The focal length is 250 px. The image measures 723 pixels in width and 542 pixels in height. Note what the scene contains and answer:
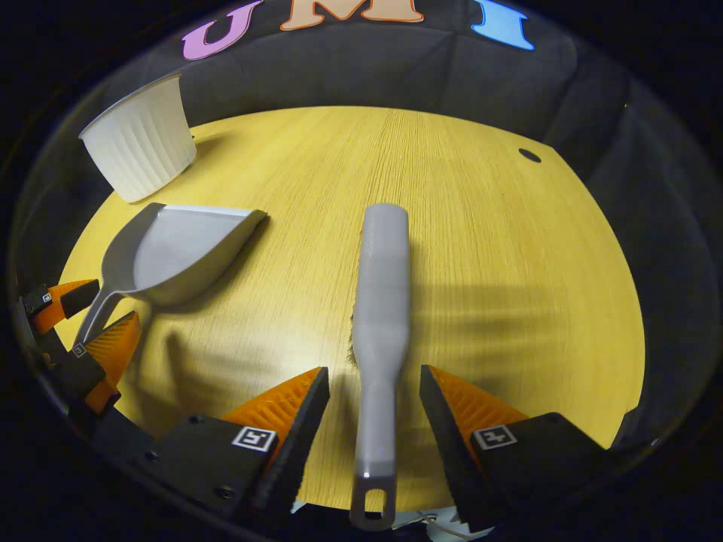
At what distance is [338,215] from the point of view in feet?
0.87

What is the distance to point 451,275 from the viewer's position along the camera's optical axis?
0.23 m

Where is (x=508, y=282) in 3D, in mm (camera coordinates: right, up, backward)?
(153, -10, -227)

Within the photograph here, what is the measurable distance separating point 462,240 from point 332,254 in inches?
5.46

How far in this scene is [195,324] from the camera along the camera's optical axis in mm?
201

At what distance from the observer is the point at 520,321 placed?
0.674ft

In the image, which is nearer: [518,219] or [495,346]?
[495,346]

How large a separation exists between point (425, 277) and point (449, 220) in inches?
3.53

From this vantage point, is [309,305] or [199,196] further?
[199,196]

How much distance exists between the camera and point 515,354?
0.617ft

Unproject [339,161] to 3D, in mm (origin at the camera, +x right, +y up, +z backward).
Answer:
(-31, 175, -317)

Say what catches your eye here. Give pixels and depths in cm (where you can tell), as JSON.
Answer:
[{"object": "dustpan", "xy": [181, 252]}, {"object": "bin", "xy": [136, 142]}, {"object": "desktop", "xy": [494, 249], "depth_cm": 24.7}, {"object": "grey small broom", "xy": [381, 278]}]

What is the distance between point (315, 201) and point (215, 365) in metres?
0.23

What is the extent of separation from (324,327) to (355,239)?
0.10m

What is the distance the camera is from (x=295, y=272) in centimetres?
23.0

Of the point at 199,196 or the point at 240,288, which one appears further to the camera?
the point at 199,196

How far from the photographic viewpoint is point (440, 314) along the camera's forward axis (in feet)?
0.69

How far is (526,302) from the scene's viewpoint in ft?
0.71
